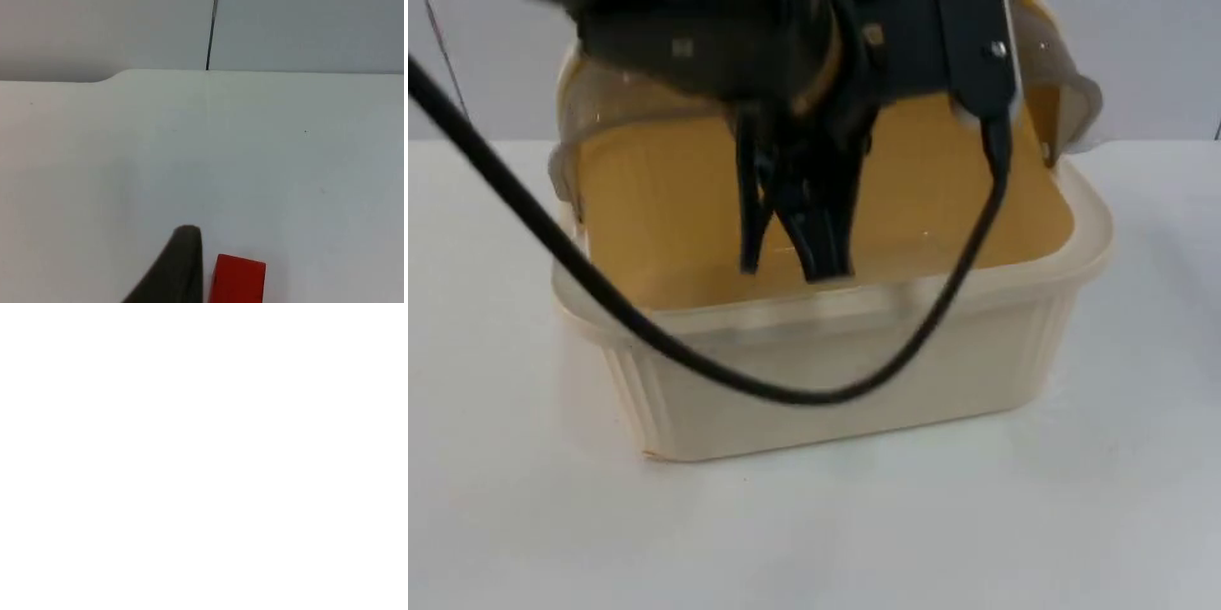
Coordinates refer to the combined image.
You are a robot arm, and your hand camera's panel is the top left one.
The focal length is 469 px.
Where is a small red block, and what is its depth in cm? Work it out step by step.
Position in the image: (239, 282)
Opposite edges: (213, 278), (263, 283)
Size in the image = √((263 - 213)² + (283 - 278)²) = 50 px
Real size ≈ 4.8 cm
Distance from the camera = focal length · real size / size in the image = 469 · 4.8 / 50 = 45.0 cm
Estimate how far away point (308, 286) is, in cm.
50.4
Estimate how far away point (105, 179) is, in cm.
55.7
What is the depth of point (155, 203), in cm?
54.4
